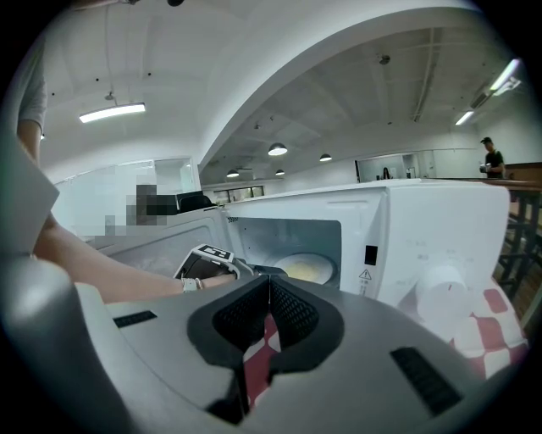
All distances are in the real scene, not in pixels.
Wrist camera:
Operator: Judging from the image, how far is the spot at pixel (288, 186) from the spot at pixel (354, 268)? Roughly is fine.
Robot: It comes to 250 in.
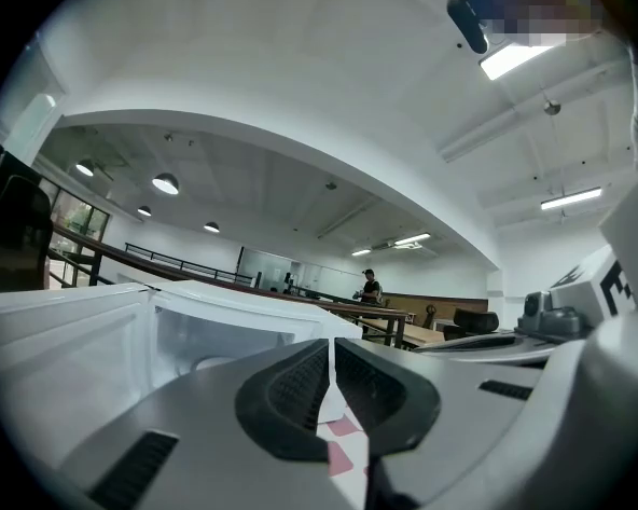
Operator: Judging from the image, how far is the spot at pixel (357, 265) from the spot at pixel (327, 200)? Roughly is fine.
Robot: It comes to 118 in.
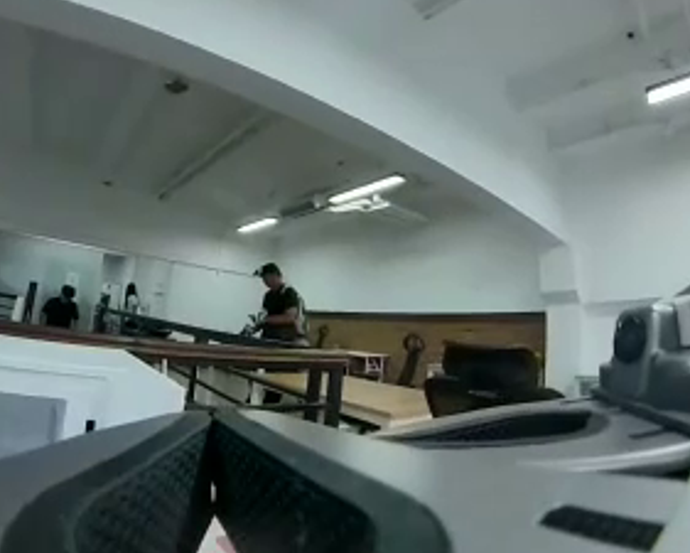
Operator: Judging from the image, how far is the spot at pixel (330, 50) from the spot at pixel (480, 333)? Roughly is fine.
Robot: It comes to 158 in.
